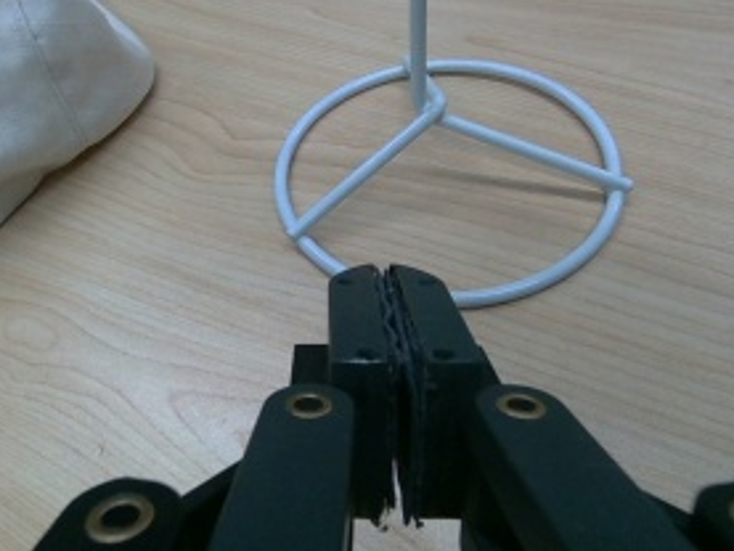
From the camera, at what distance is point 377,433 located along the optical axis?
3.18 inches

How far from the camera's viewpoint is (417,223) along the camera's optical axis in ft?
0.723

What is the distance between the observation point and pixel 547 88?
0.841 feet

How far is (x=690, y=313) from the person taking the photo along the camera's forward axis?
0.189m

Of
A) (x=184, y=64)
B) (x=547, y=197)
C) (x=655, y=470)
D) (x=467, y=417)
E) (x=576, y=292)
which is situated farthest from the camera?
(x=184, y=64)

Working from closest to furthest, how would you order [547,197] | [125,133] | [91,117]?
1. [547,197]
2. [91,117]
3. [125,133]

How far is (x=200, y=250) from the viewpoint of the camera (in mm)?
221

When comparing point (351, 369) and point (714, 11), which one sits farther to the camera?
point (714, 11)

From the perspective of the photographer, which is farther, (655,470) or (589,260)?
(589,260)

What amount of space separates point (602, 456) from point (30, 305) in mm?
213

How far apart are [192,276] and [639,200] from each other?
6.66 inches

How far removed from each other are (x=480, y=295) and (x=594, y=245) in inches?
1.77

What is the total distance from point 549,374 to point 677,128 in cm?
12.9

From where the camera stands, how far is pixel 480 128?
22.5 cm

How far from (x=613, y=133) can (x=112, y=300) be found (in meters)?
0.209

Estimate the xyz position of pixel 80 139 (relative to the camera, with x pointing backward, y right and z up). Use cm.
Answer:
(-24.5, -12.6, 6.0)

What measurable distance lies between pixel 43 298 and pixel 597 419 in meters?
0.198

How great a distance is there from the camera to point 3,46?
20.9 centimetres

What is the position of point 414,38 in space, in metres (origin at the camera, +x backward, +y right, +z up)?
(-0.195, 0.016, 0.080)

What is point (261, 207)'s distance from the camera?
232 millimetres

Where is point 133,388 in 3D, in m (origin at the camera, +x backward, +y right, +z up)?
(-0.187, -0.078, -0.038)

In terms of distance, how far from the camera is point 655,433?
166mm
